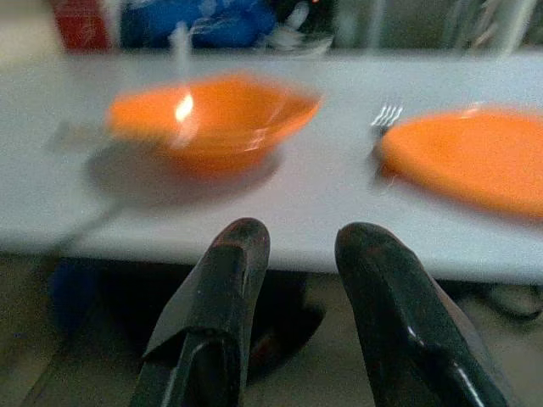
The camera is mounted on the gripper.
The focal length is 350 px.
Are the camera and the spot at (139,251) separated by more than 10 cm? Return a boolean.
True

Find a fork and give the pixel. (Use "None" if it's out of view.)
(385,114)

